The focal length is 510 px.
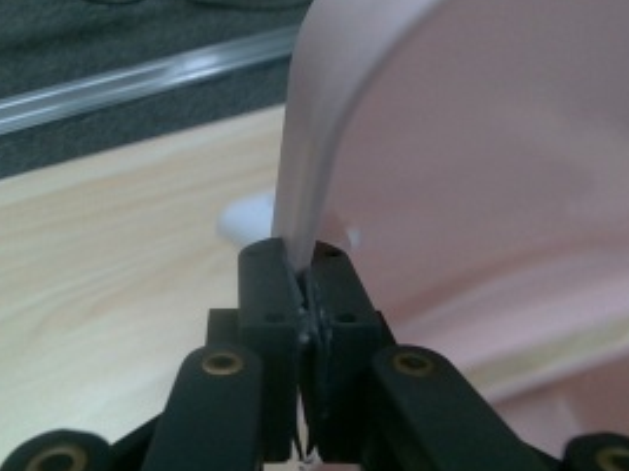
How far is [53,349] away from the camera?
288 mm

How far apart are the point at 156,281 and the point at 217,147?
0.113 meters

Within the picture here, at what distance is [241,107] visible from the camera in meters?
1.180

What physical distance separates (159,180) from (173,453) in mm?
318

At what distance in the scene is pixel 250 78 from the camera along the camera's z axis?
121.7cm

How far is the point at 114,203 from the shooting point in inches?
13.22

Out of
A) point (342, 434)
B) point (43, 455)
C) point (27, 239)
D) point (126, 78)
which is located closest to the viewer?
point (43, 455)

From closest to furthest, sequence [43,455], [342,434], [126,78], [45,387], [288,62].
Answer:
[43,455]
[342,434]
[45,387]
[126,78]
[288,62]

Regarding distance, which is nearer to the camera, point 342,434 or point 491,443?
point 491,443

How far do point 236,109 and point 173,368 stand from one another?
95.5 centimetres

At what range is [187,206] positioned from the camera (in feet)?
1.142

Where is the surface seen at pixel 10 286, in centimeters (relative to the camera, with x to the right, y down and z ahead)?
(-19.1, 3.2, 29.6)

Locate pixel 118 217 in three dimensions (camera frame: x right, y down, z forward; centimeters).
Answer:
(-13.3, -1.2, 33.2)

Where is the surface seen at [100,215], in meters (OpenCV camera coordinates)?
(-0.145, -0.014, 0.330)

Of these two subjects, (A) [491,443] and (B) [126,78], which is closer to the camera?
(A) [491,443]

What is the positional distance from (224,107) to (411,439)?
46.24 inches

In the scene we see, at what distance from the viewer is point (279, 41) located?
1.279 metres

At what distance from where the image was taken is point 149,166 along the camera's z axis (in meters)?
0.354

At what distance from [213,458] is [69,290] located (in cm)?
28.9

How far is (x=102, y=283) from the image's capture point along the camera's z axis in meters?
0.312

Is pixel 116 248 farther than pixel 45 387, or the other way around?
pixel 116 248

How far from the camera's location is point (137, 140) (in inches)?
42.82

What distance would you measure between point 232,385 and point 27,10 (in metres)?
1.402
